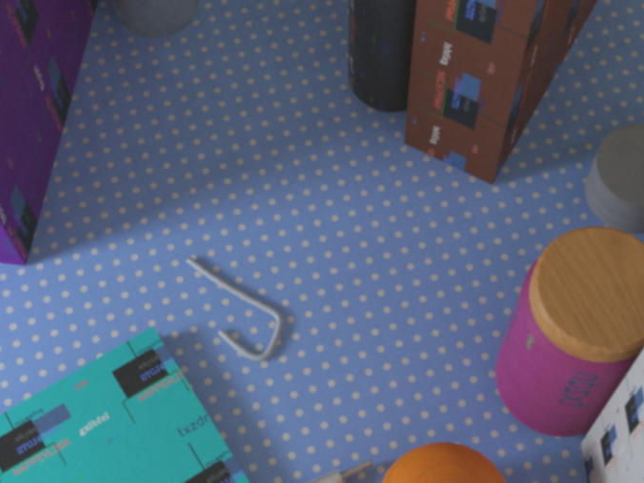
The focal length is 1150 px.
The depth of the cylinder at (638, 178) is 63.1 cm.
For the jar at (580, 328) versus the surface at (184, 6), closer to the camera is the jar at (580, 328).
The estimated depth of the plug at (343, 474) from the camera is 58.9 cm.
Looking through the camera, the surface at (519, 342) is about 53.7 cm away.
